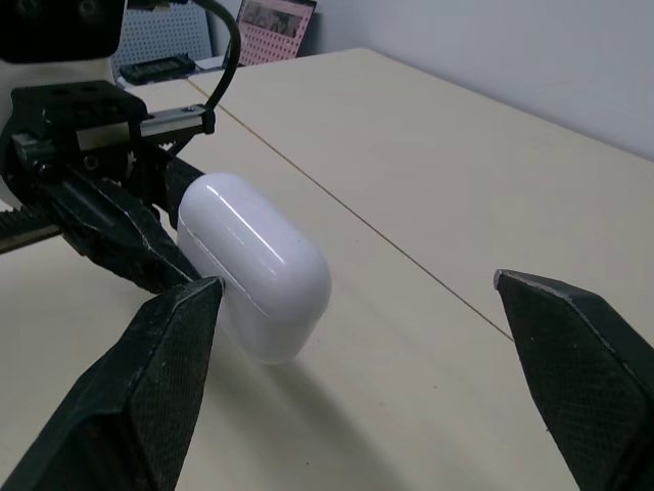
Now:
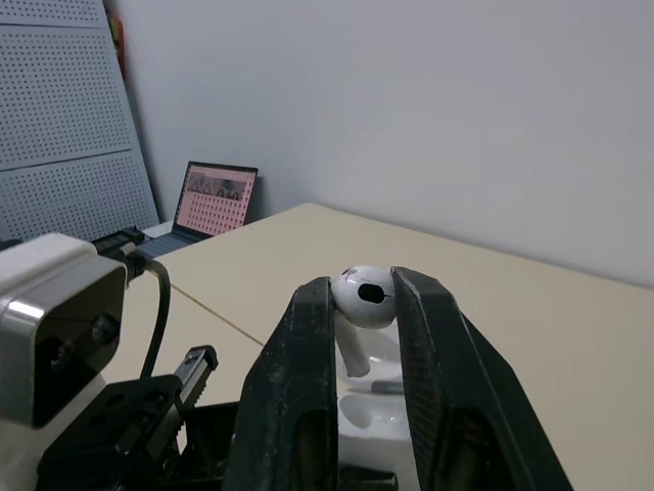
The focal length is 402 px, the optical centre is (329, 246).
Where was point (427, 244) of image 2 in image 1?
[473, 99]
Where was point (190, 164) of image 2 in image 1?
out of view
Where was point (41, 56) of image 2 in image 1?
out of view
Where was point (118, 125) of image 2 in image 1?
out of view
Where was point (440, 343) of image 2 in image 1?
on the gripper
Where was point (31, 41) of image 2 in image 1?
out of view
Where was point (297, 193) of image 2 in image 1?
[353, 36]
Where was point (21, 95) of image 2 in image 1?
out of view
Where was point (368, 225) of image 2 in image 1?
[417, 75]
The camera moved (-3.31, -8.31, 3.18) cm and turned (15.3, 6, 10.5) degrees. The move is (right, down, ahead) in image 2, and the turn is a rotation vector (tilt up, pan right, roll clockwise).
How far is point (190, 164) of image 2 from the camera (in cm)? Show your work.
Same point in image 1: out of view, so can't triangulate
Depth ≈ 104.4 cm
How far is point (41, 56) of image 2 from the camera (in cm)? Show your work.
Same point in image 1: out of view, so can't triangulate
Depth ≈ 94.7 cm
